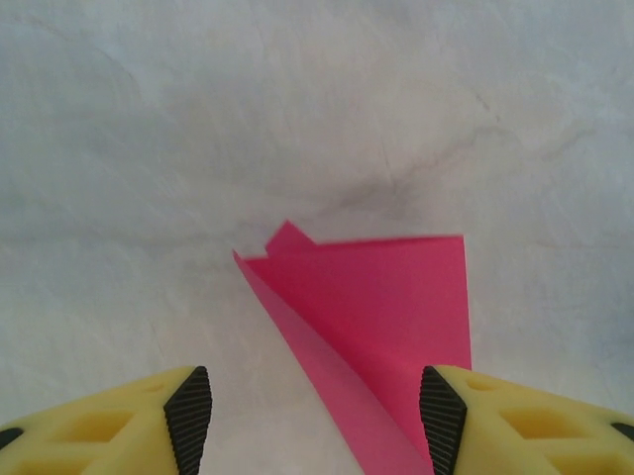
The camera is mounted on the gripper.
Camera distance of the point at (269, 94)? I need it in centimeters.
16.8 cm
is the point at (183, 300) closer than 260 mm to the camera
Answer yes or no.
yes
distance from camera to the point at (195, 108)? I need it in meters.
0.161 m
